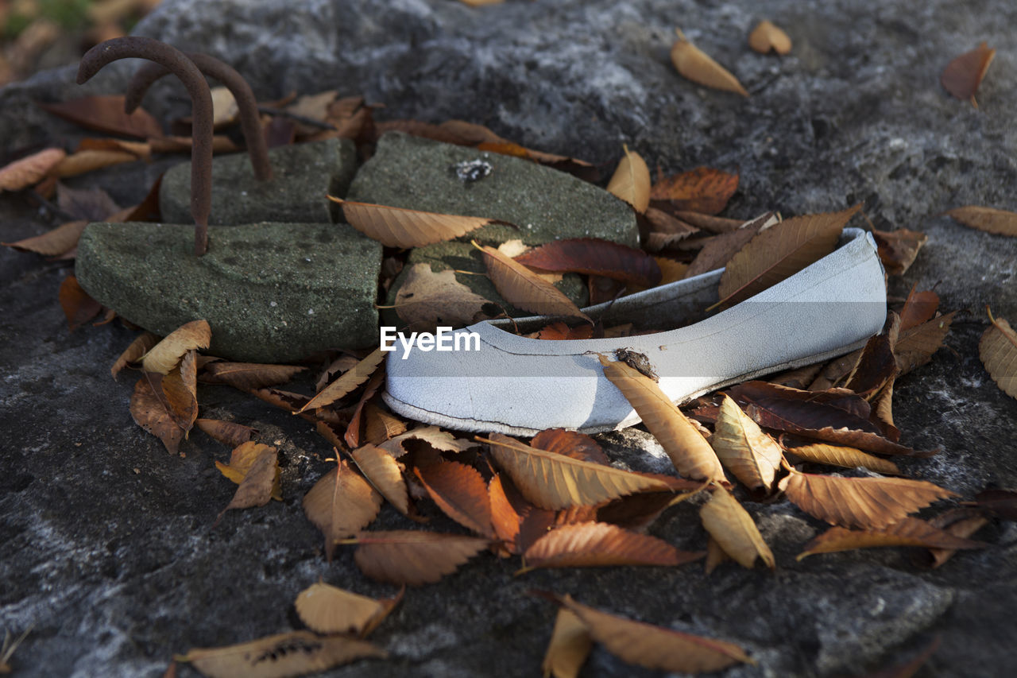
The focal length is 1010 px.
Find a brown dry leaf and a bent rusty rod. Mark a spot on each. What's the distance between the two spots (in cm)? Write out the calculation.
Brown dry leaf: at (655, 642), depth ≈ 36.1 cm
Bent rusty rod: at (197, 113), depth ≈ 48.5 cm
Gap across the image ≈ 29.7 cm
Depth gap = 48.5 − 36.1 = 12.4 cm
Distance = √(gap across the image² + depth gap²) = √(29.7² + 12.4²) = 32.2 cm
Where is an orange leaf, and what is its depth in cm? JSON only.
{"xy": [413, 555], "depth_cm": 39.8}
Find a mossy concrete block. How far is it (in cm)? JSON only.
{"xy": [240, 284], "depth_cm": 50.8}
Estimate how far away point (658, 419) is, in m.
0.441
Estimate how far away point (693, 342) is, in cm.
47.8
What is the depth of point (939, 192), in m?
0.601
